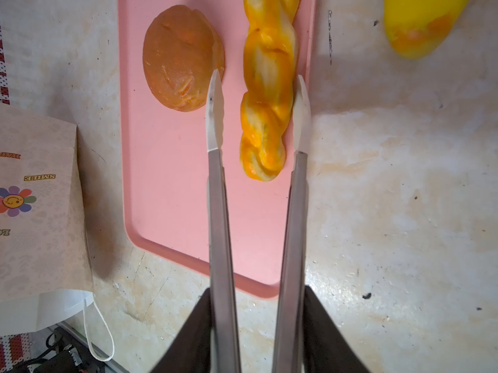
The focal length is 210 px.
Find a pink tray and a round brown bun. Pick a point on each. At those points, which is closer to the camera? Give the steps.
Pink tray: at (165, 154), depth ≈ 28.2 cm
Round brown bun: at (183, 49), depth ≈ 19.6 cm
Comparison: 19.6 < 28.2
Closer: round brown bun
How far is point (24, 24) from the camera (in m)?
0.441
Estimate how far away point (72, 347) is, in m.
0.454
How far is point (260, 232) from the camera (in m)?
0.229
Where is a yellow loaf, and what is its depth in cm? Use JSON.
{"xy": [270, 48], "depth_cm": 17.8}
